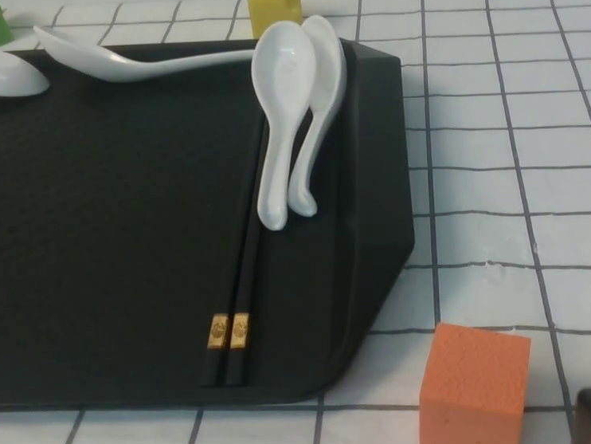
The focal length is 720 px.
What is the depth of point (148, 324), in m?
0.324
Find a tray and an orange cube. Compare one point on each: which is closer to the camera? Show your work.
Tray: at (24, 233), depth ≈ 37.9 cm
Orange cube: at (474, 395), depth ≈ 24.3 cm
Compare the depths: 24.3 < 37.9
Answer: orange cube
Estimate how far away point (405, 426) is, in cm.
27.7
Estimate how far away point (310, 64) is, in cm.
43.2
